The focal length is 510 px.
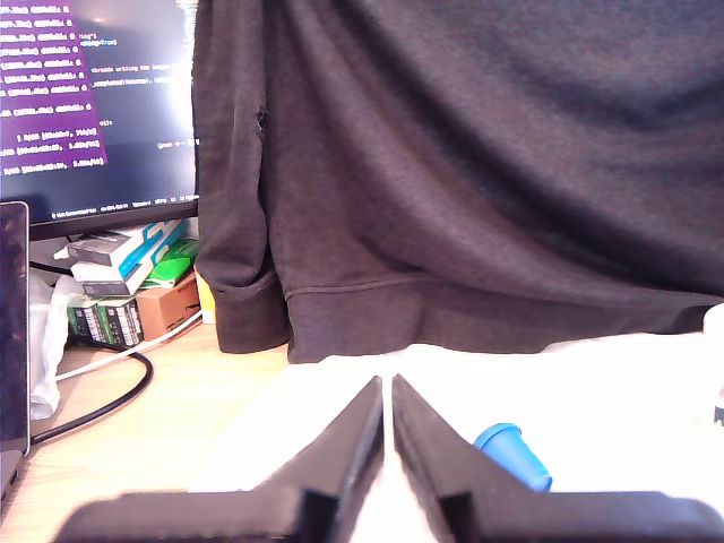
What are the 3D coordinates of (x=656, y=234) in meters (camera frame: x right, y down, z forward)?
(0.255, -0.031, 0.451)

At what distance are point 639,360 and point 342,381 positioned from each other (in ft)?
0.846

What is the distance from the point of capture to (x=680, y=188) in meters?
0.455

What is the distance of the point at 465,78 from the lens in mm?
451

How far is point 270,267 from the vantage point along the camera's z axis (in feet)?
1.697

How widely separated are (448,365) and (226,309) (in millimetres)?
224

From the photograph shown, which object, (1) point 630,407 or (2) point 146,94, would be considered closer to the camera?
(1) point 630,407

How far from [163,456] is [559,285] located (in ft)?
1.179

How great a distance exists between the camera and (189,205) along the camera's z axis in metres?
0.586

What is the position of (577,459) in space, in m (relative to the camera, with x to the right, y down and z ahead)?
(0.143, 0.129, 0.349)

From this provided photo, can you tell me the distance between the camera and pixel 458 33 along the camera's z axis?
44.5cm

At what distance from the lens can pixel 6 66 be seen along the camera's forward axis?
1.543 ft

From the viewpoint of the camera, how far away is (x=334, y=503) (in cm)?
7.0

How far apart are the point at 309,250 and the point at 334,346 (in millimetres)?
97

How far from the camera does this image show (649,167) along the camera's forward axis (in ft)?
1.497

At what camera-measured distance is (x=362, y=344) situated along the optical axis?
0.499 m

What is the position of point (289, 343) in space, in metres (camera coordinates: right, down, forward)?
(-0.078, 0.075, 0.523)

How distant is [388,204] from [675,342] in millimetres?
286

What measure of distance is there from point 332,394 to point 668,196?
0.343 m
